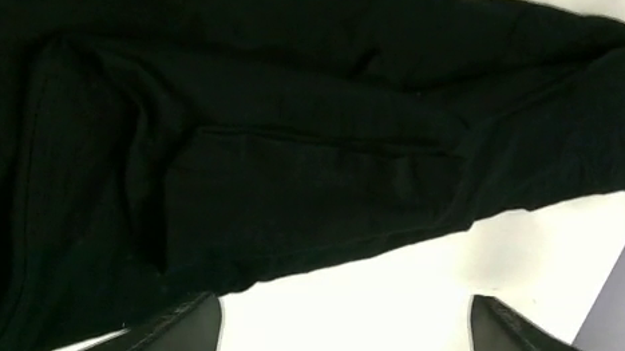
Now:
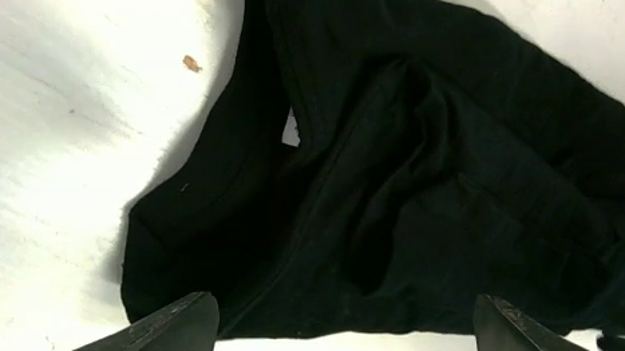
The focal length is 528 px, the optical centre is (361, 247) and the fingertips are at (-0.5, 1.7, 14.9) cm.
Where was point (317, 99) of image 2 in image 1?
out of view
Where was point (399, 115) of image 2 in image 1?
[106, 89]
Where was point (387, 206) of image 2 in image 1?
[151, 181]
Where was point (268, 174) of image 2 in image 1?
out of view
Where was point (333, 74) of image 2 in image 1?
out of view
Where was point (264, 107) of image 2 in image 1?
out of view
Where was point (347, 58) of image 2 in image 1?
out of view
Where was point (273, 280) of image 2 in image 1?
[20, 299]
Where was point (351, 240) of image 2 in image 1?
[130, 224]
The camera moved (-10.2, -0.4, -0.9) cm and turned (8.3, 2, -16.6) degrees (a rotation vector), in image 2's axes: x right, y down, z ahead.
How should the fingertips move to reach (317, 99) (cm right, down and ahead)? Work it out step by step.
Same point in image 1: out of view, so can't triangulate
Depth ≈ 17.5 cm
Right of the camera = (x - centre x) · depth / focal length = (317 - 361) · 17.5 / 528 = -1.5 cm
Down from the camera = (y - centre y) · depth / focal length = (99 - 247) · 17.5 / 528 = -4.9 cm
Offset = (right, down, depth) - fingertips = (-1.5, -4.9, 17.5) - (-0.5, 1.7, 14.9) = (-1.0, -6.6, 2.6) cm
Would the fingertips close on that exact spot? no
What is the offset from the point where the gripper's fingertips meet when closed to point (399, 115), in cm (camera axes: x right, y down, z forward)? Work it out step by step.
Same point in image 1: (106, 89)
Lens distortion: small
Corrected for the turn = (106, 89) rotated by (-8.3, -2, 16.6) degrees = (138, 100)
Disparity in x = 138 - 399 = -261 px
Pixels from centre = 138 - 361 = -223 px
Depth = (focal length · move right - pixels from centre · move ahead) / disparity = (528 · (-10.2) - (-223) · (-0.9)) / (-261) = (-5385.6 - 200.7) / (-261) = -5586.3 / (-261) = 21.4 cm
Right of the camera = (x - centre x) · depth / focal length = (399 - 361) · 21.4 / 528 = 1.5 cm
Down from the camera = (y - centre y) · depth / focal length = (115 - 247) · 21.4 / 528 = -5.3 cm
Offset = (right, down, depth) - fingertips = (1.5, -5.3, 21.4) - (-0.5, 1.7, 14.9) = (2.0, -7.0, 6.5) cm
Would the fingertips close on that exact spot? no
